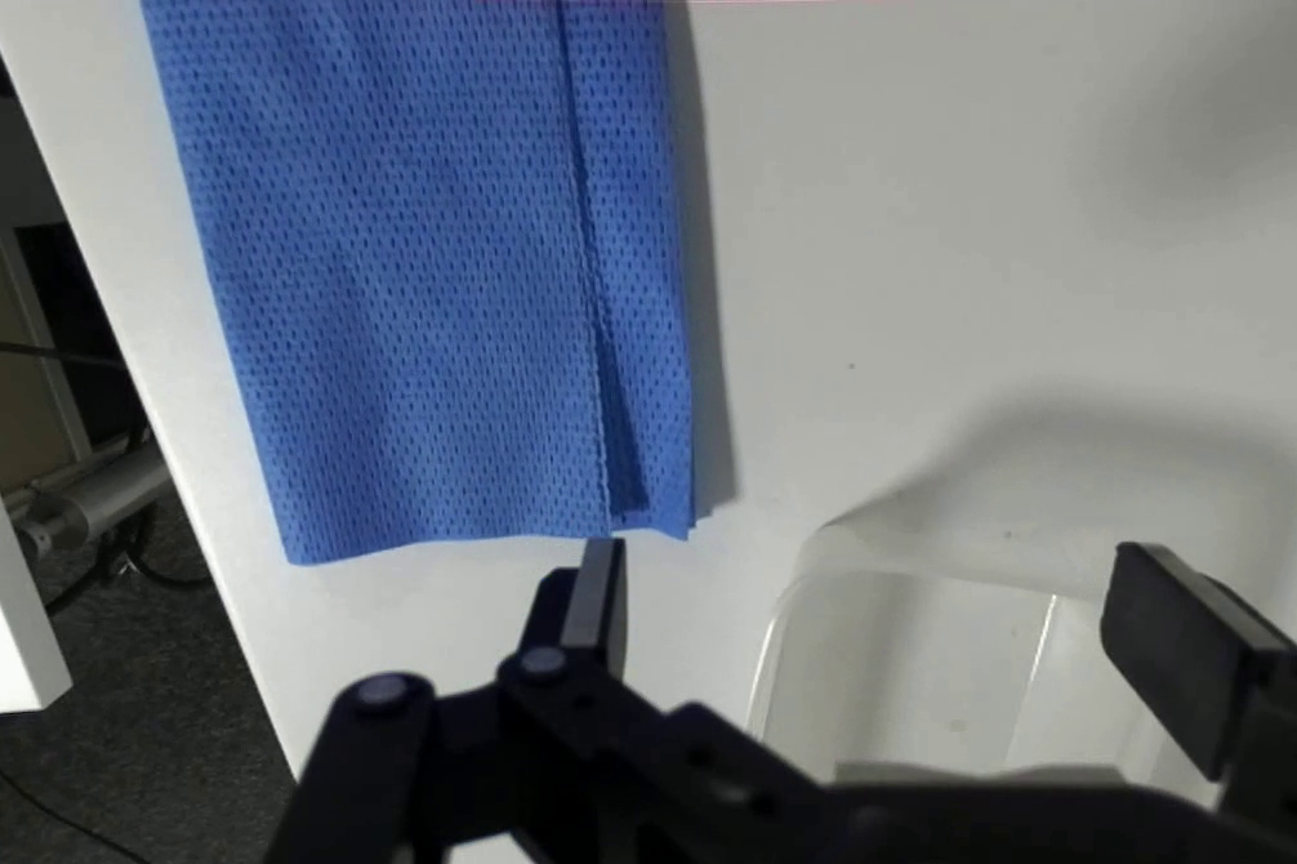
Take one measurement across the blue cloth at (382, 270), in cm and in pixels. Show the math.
Real size ≈ 13.2 cm
Edge pixels: (211, 283), (679, 250)
Apparent size = √((679 - 211)² + (283 - 250)²) = 469 px
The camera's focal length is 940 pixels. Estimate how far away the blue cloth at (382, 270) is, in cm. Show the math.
Distance from the camera = focal length × real size / apparent size = 940 × 13.2 / 469 = 26.5 cm
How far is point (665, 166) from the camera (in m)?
0.254
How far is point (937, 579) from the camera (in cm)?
30.5
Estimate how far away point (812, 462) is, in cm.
29.1
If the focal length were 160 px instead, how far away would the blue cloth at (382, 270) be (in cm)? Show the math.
Distance from the camera = focal length × real size / apparent size = 160 × 13.2 / 469 = 4.5 cm
